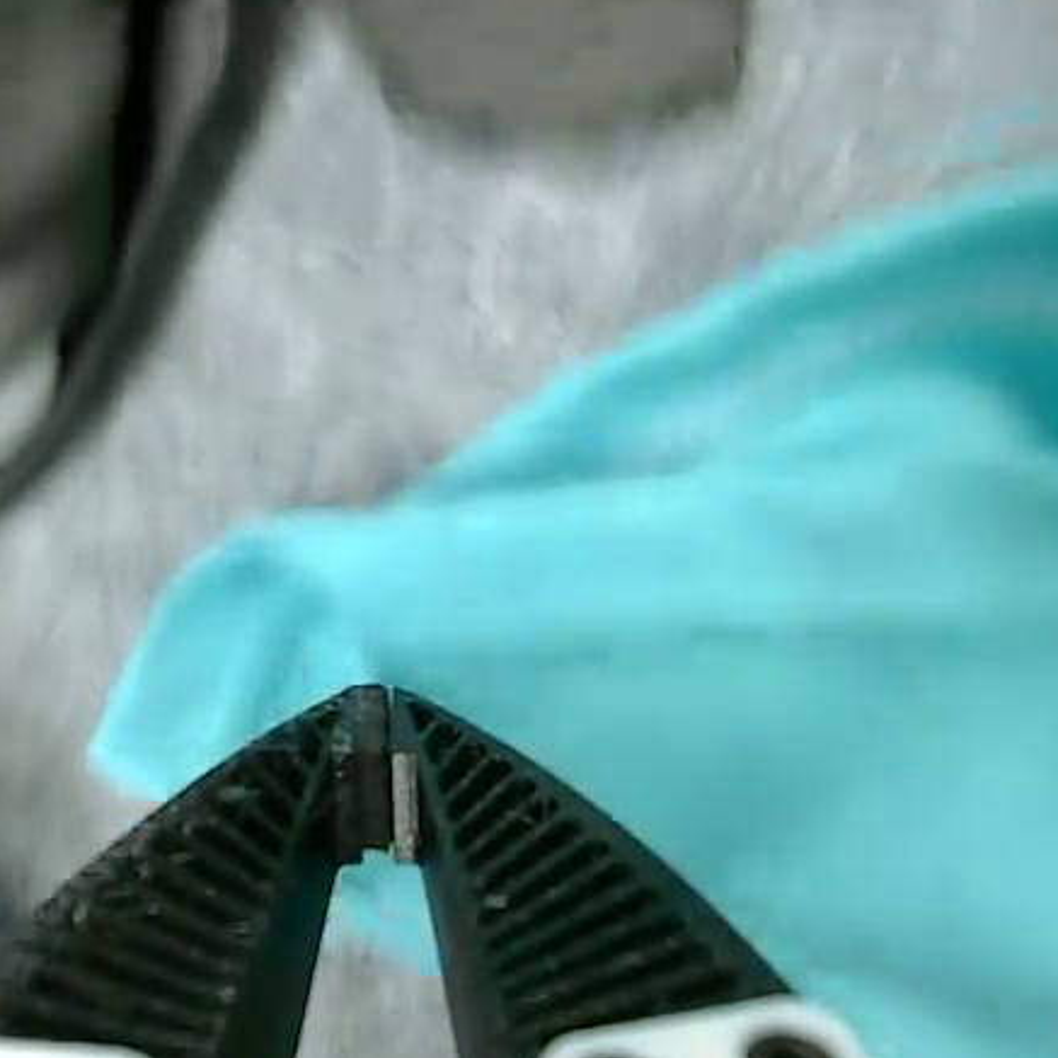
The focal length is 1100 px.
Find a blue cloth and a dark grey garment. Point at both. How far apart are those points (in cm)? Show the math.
Blue cloth: at (841, 579), depth ≈ 13.0 cm
Dark grey garment: at (502, 52), depth ≈ 12.6 cm
Difference in the image plane ≈ 7.2 cm
Depth difference = 13.0 − 12.6 = 0.4 cm
Straight-line distance = √(difference in the image plane² + depth difference²) = √(7.2² + 0.4²) = 7.2 cm
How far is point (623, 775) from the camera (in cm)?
13.5
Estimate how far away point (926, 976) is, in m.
0.13
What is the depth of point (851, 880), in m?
0.13
